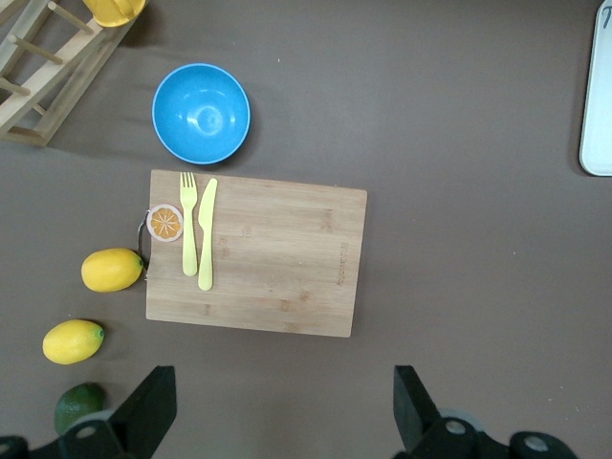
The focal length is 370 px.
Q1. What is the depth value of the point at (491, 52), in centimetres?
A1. about 55.4 centimetres

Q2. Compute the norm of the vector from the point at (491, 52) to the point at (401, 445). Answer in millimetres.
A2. about 658 millimetres

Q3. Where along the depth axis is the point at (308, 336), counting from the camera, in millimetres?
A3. about 610 millimetres

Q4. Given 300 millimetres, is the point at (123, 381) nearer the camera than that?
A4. no

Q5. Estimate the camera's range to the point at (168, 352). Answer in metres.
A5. about 0.611 metres

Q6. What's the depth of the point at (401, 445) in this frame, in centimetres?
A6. about 63.9 centimetres

